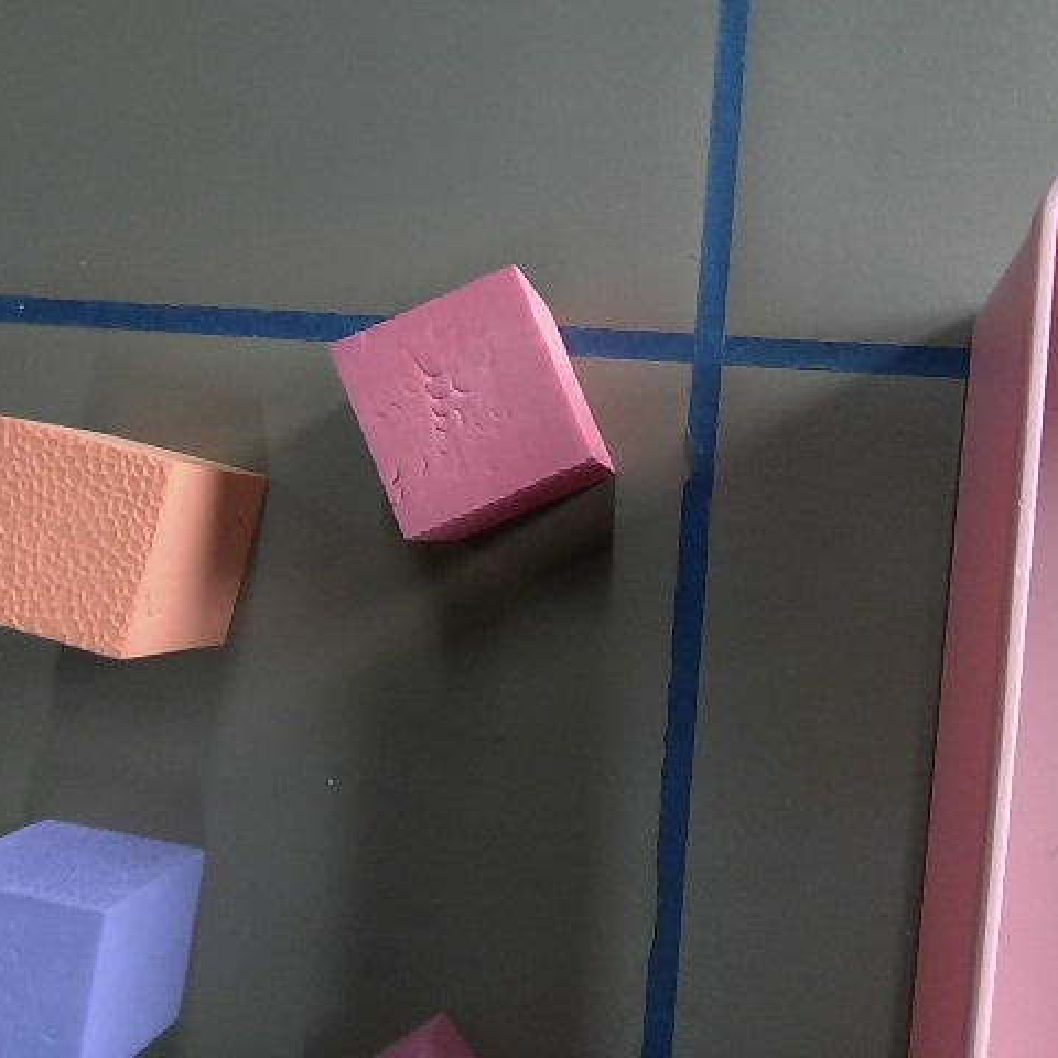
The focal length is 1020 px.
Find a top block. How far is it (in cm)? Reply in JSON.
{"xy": [98, 541], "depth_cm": 29.6}
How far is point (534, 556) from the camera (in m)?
0.350
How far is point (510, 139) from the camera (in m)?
0.353
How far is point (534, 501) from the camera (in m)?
0.328
